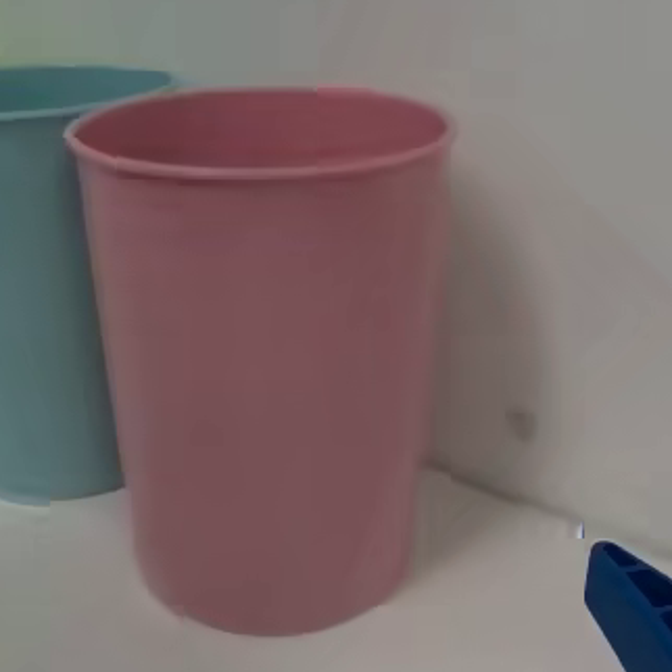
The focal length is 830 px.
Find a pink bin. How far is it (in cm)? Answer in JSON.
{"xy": [276, 380], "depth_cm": 32.1}
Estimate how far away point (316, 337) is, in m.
0.31
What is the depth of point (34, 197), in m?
0.39
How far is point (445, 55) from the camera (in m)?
0.41
